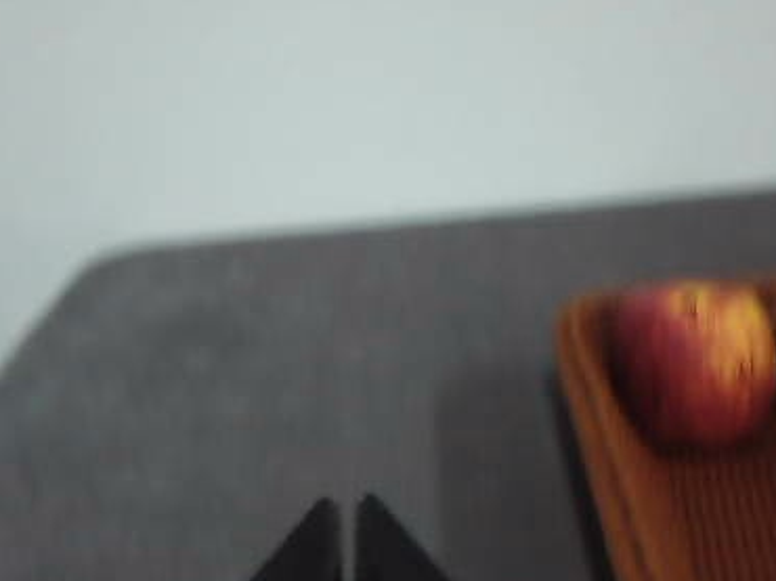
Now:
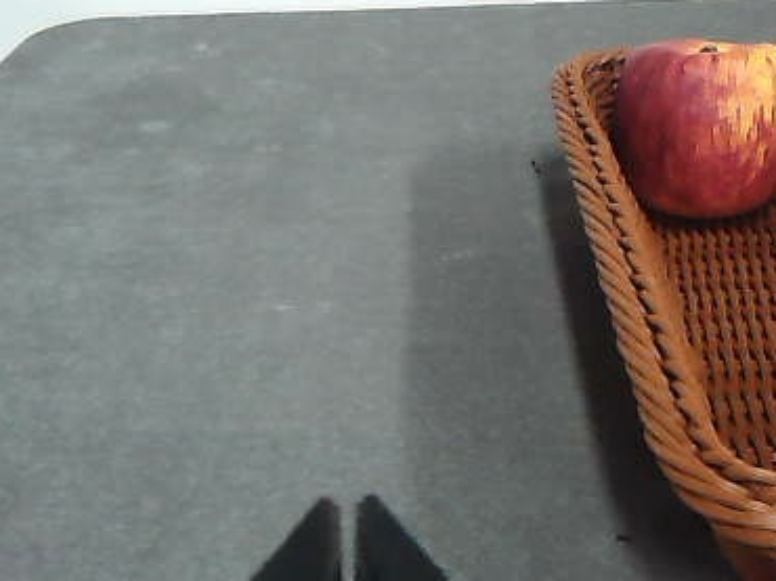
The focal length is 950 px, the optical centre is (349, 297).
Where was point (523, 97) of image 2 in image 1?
[532, 313]
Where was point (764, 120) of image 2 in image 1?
[744, 370]
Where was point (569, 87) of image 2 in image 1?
[568, 336]
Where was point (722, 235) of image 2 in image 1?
[717, 468]
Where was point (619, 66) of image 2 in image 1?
[613, 315]
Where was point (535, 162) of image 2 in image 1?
[548, 382]
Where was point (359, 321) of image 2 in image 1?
hidden
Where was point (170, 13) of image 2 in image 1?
[206, 238]
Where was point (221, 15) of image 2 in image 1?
[252, 236]
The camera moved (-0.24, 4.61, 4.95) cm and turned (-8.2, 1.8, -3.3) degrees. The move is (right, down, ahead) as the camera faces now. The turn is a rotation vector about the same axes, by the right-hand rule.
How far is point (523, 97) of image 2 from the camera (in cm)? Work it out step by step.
In image 1: (532, 313)
Lens distortion: small
Without the rotation = (532, 313) rotated by (8.2, -1.8, 3.3) degrees = (505, 186)
Parallax in y = 186 - 97 = 89 px
Pixels from centre = 186 - 297 = -111 px
Depth = (focal length × move down - pixels from centre × move ahead) / parallax = (950 × 4.61 - (-111) × 4.95) / 89 = (4379.5 - (-549.45)) / 89 = 4928.95 / 89 = 55.4 cm
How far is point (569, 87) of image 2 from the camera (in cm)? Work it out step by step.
In image 1: (568, 336)
Lens distortion: small
Without the rotation = (568, 336) rotated by (8.2, -1.8, 3.3) degrees = (539, 212)
Parallax in y = 212 - 87 = 125 px
Pixels from centre = 212 - 297 = -85 px
Depth = (focal length × move down - pixels from centre × move ahead) / parallax = (950 × 4.61 - (-85) × 4.95) / 125 = (4379.5 - (-420.75)) / 125 = 4800.25 / 125 = 38.4 cm
